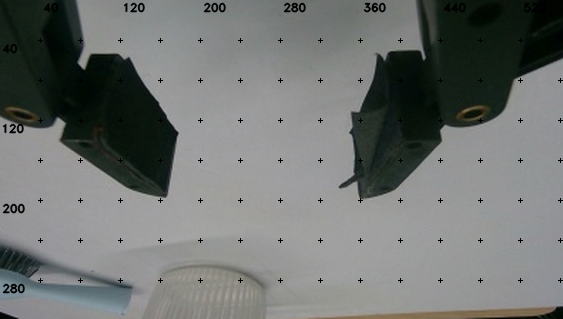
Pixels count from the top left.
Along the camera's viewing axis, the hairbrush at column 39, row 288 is 13.4 in out.
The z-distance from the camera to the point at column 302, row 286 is 13.7 in.
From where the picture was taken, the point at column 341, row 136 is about 7.0 in away.
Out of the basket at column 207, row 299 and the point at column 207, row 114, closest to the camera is the point at column 207, row 114.
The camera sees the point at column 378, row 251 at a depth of 10.8 in.
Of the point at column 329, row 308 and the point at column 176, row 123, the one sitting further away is the point at column 329, row 308.
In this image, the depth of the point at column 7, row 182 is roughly 9.7 in.
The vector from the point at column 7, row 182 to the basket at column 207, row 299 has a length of 7.7 in.
